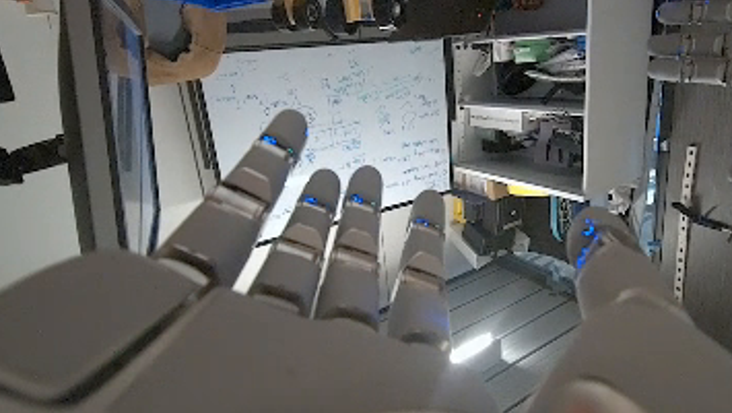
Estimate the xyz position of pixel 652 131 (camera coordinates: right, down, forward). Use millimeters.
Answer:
(1132, -276, 1640)

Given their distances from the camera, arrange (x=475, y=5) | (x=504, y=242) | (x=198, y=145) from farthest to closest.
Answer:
(x=504, y=242) → (x=198, y=145) → (x=475, y=5)

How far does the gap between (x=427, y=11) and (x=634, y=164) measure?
4.406 ft

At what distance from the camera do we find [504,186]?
208.9 centimetres

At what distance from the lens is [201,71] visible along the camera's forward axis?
1.72m

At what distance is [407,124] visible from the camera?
2098 mm

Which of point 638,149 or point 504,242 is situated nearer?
point 638,149

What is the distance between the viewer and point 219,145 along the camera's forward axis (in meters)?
1.92

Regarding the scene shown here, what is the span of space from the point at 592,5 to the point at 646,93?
1.375 feet

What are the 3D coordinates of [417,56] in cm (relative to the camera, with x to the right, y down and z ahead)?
(24.4, -61.7, 203.0)

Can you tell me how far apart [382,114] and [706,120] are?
128.9 centimetres

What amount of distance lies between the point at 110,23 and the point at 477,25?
446mm

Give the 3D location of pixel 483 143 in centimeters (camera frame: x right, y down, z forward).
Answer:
(60.1, -29.3, 222.8)

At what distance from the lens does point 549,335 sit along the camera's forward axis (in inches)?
81.46

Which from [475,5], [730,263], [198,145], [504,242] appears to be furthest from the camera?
[504,242]

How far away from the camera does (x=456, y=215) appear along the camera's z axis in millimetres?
2451

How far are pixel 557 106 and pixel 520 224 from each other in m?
0.71

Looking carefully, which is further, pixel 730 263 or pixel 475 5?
pixel 730 263

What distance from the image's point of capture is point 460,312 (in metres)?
2.36

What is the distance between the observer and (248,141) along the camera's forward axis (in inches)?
76.43

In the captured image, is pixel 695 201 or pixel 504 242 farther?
pixel 504 242

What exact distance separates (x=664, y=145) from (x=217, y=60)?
67.58 inches

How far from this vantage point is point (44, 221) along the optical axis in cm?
195.7
